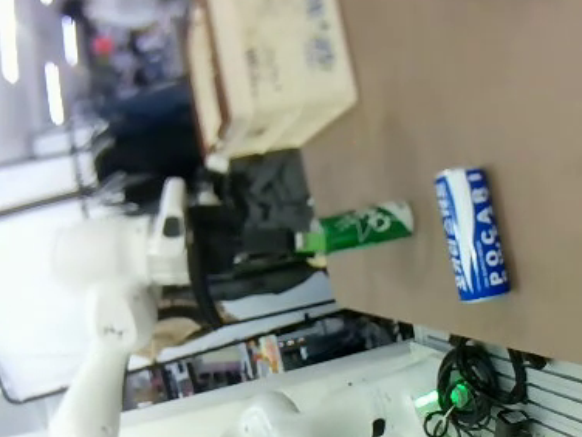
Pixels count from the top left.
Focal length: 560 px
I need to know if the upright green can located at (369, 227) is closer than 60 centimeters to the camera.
no
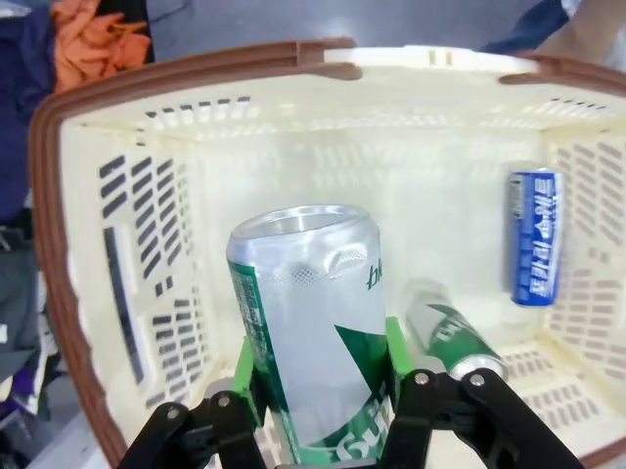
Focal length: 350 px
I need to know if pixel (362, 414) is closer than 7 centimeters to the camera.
no
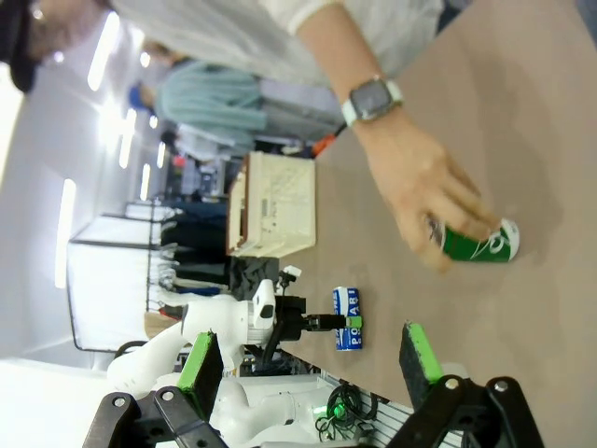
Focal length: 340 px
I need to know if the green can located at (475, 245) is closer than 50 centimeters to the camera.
yes
